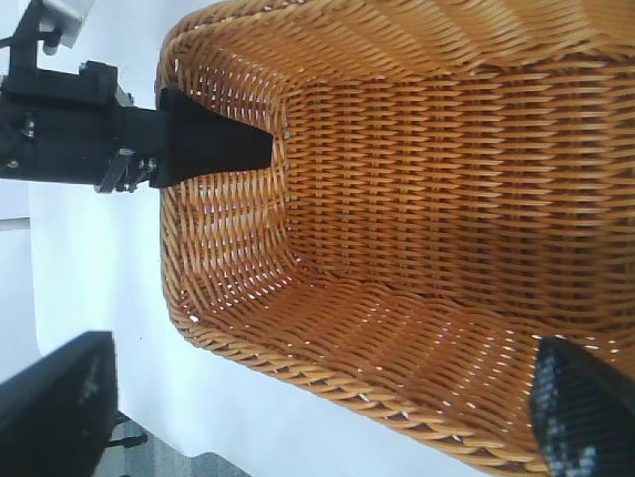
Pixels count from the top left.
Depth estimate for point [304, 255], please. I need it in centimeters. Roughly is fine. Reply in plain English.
The distance from the camera to point [304, 255] comes out to 37 centimeters.
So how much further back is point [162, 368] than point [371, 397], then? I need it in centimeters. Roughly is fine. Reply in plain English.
Subtracting the depth of point [371, 397] from that of point [162, 368] gives 32 centimeters.
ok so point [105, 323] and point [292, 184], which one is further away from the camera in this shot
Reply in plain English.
Between point [105, 323] and point [292, 184], the more distant from the lens is point [105, 323].
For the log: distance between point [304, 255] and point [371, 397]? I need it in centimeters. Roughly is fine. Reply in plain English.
Point [371, 397] lies at a distance from point [304, 255] of about 15 centimeters.
